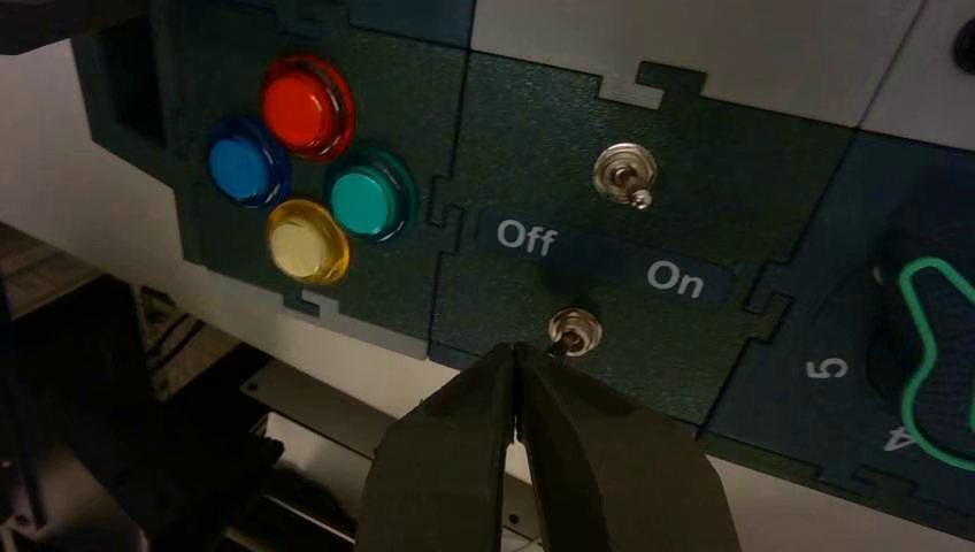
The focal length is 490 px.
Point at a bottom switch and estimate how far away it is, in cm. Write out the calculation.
Location: (578, 329)
Edge pixels: (547, 332), (603, 332)
Apparent size = 603 - 547 = 56 px
Actual size ≈ 1.8 cm
Distance = focal length · actual size / apparent size = 490 · 1.8 / 56 = 15.8 cm
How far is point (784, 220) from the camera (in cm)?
13.0
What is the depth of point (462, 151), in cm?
14.9
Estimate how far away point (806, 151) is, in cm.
12.2
